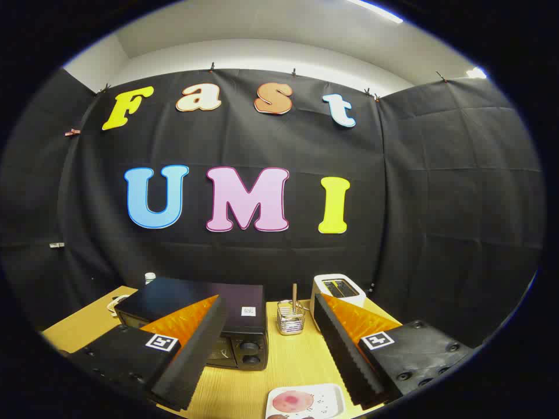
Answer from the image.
Input: Is the spot at pixel (242, 87) less than 40 centimetres out from the lens? Write 1 for yes and 0 for no.
Output: 0
Input: is the spot at pixel (266, 172) more distant from the lens than the spot at pixel (167, 295)
Write 1 for yes and 0 for no.
Output: 1
Input: Measure how far the spot at pixel (299, 143) and the spot at pixel (151, 171) are from each other. Report lengths in centimeters. Just the number.
Output: 74.8
Input: Compute the depth of the spot at pixel (151, 171) in camera coordinates. Report lengths in centimeters. Just the number.
Output: 73.8
Input: distance from camera to the spot at pixel (297, 188)? Report lengths in centimeters. Just the number.
Output: 89.9
